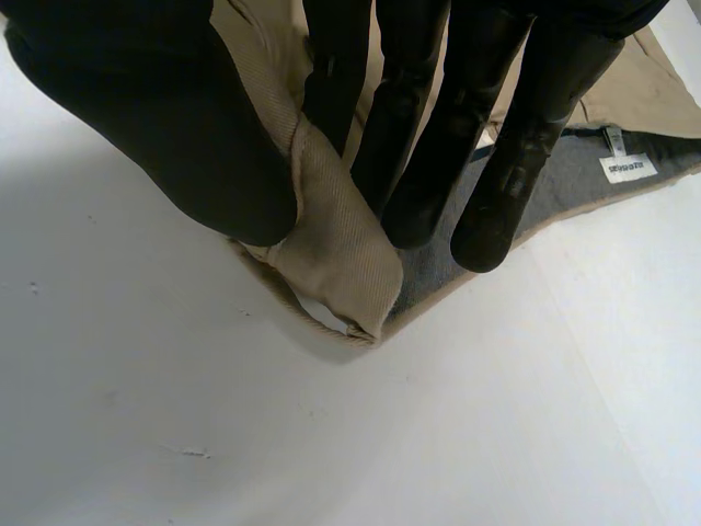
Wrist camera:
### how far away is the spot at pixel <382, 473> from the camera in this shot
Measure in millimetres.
136

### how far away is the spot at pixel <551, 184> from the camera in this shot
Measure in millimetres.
233

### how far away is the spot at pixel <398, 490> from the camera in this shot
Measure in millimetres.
137

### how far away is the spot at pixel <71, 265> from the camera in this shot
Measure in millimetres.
114

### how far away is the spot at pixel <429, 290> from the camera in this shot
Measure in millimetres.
166

